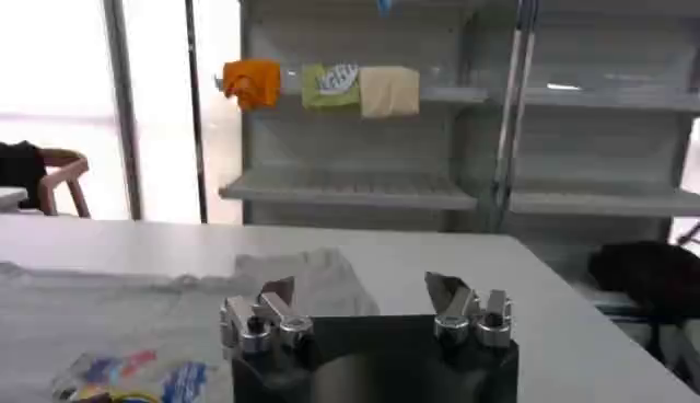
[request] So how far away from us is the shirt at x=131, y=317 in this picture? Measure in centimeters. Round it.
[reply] 42 centimeters
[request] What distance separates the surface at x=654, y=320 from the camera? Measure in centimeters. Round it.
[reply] 119 centimeters
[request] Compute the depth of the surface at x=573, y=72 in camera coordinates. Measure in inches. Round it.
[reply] 59 inches
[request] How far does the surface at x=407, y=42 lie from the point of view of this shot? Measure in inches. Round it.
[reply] 58 inches
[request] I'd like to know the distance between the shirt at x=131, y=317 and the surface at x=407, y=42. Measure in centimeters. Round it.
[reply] 142 centimeters
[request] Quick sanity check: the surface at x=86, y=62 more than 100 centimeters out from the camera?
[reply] yep
